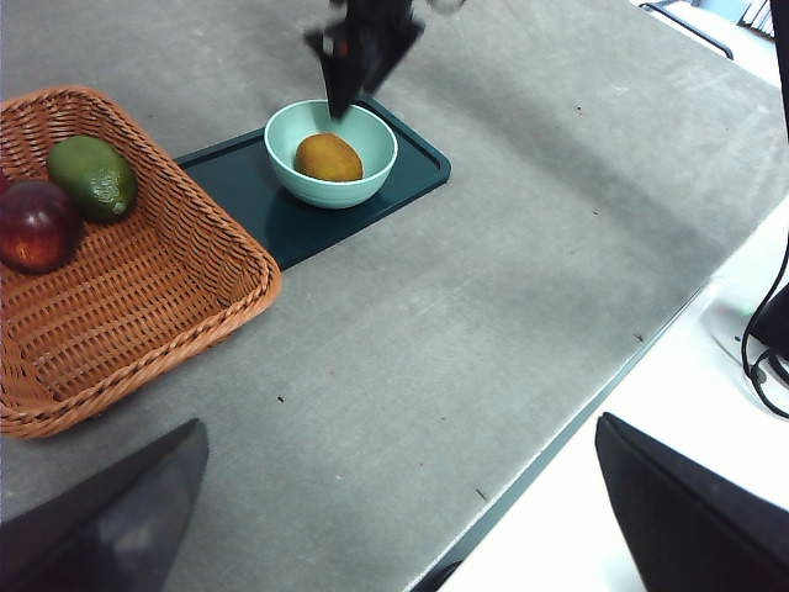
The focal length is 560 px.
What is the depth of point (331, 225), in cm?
52.3
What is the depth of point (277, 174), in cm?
50.0
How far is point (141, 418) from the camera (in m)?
0.383
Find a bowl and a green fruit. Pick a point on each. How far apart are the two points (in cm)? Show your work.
Bowl: at (300, 120), depth ≈ 54.4 cm
Green fruit: at (83, 163), depth ≈ 43.3 cm
Offset across the image ≈ 16.1 cm
Depth offset = 54.4 - 43.3 = 11.1 cm
Straight-line distance = √(offset across the image² + depth offset²) = √(16.1² + 11.1²) = 19.6 cm
